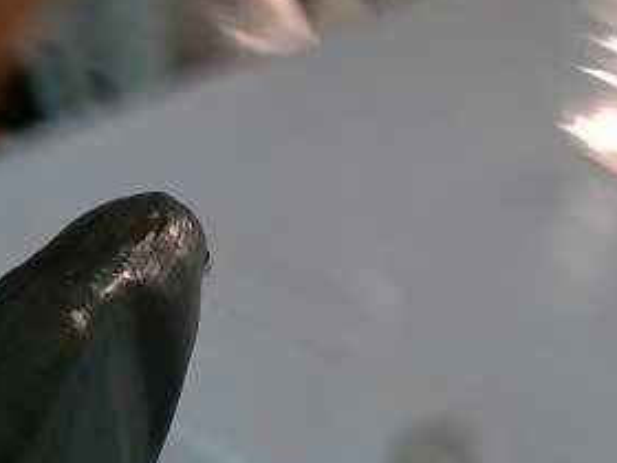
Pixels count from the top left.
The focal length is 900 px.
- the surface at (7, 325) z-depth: 0.074 m
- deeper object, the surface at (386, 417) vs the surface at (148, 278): the surface at (386, 417)
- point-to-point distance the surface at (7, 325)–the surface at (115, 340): 0.009 m
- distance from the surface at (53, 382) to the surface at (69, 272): 0.014 m
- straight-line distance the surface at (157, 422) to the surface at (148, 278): 0.016 m
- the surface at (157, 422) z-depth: 0.092 m
